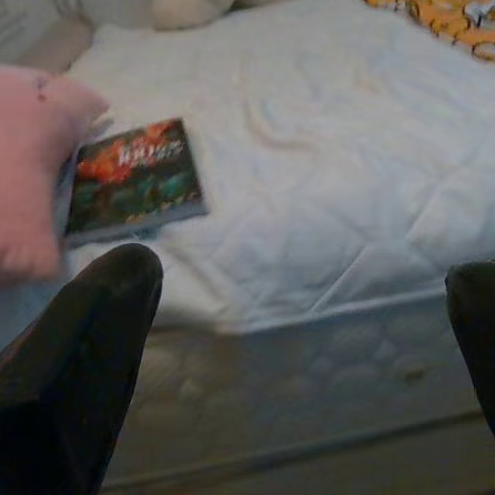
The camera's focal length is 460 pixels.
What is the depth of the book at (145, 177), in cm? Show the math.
Actual size ≈ 13.6 cm
Edge pixels: (71, 199), (194, 164)
Size in the image = √((194 − 71)² + (199 − 164)²) = 128 px
Depth = focal length × actual size ÷ size in the image = 460 × 13.6 ÷ 128 = 48.9 cm
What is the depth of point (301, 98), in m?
0.651
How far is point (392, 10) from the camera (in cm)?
98.8
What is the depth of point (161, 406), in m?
0.468
